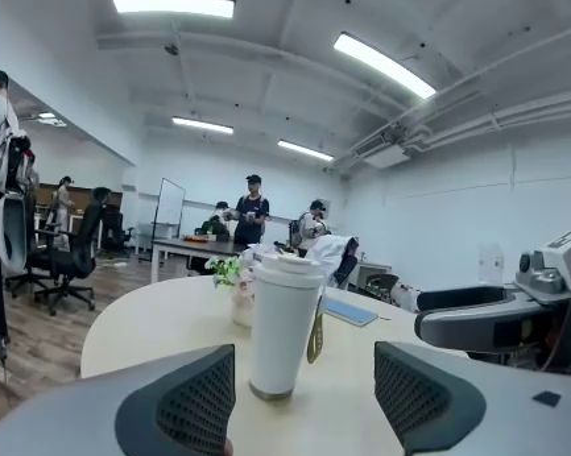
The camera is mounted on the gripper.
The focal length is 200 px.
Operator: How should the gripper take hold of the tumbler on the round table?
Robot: Grasp its sides gently, keeping it upright
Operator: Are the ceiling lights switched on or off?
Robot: Switched on
Operator: How far from the camera would you say the cup located at (282,326) is?
Robot: 0.7 ft.
Operator: Along the optical axis, what's the offset from the spot at (396,162) to the spot at (181,144)?
Robot: 3.8 ft.
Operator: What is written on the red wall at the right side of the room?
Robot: The wall at the right side of the room is white, not red.
